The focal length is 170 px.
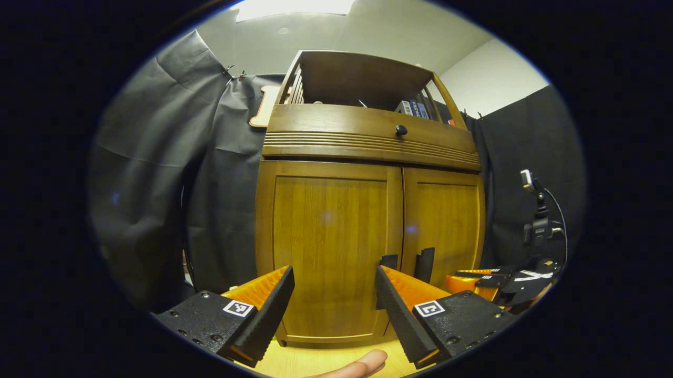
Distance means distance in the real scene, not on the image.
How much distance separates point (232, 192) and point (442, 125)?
2.472 feet

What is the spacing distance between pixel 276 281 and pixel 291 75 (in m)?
0.529

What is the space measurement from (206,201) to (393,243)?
626mm

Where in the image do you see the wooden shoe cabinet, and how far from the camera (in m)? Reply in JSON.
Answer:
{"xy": [336, 142], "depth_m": 0.288}

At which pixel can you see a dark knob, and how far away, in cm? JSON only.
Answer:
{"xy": [401, 129], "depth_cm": 29.3}

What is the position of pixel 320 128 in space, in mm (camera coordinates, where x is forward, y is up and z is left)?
(291, 135, 29)

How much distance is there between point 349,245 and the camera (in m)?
0.268

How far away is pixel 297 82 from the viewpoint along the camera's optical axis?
18.54 inches

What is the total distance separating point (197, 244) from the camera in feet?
1.412

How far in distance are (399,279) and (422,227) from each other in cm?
21.2

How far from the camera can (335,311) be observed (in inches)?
9.63

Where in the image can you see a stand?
(536,220)

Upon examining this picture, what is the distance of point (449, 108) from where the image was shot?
396 millimetres

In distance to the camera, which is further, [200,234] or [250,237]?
[250,237]

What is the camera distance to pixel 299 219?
0.866 ft

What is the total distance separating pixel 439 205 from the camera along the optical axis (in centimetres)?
29.7

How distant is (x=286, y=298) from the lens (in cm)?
10.9

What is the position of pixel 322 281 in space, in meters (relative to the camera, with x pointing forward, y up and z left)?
(0.252, -0.175, 0.023)

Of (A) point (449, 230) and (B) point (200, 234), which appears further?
(B) point (200, 234)

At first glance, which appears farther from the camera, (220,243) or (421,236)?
(220,243)
